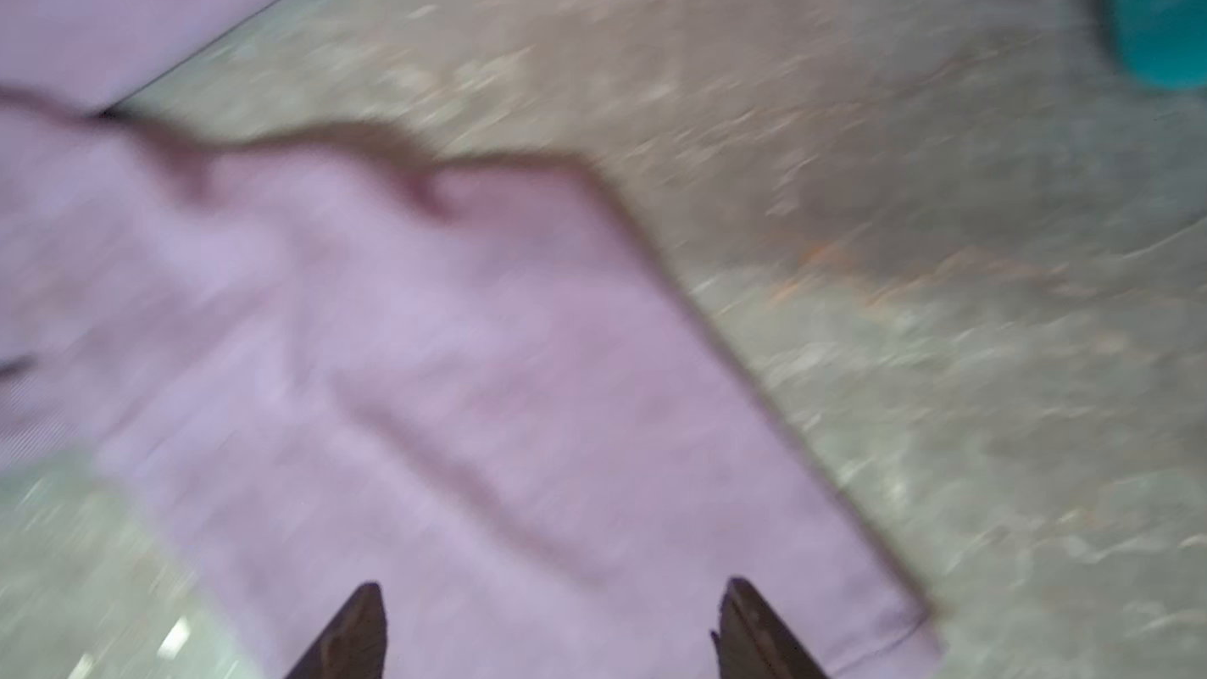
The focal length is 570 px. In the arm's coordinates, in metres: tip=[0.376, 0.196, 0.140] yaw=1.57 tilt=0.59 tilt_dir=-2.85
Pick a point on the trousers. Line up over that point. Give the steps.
Trousers: at (399, 344)
Going straight down, the gripper lands at: (600, 470)
Offset right in the image ≈ -0.079 m
Offset up in the image ≈ 0.045 m
Image right, in the arm's axes = (cos(yaw), sin(yaw)) = (cos(1.57), sin(1.57)) = (0.001, 1.000)
Image up, in the arm's axes = (-sin(yaw), cos(yaw)) = (-1.000, 0.001)
Move = offset right · image right + offset up · image up = -0.079 · (0.001, 1.000) + 0.045 · (-1.000, 0.001) = (-0.045, -0.079) m
Goal = tip + move = (0.376, 0.196) + (-0.045, -0.079) = (0.331, 0.117) m
Length of the move = √((-0.045)² + (-0.079)²) = 0.091 m
Lined up before the move (within 0.02 m)? 0.091 ≥ 0.02, so no
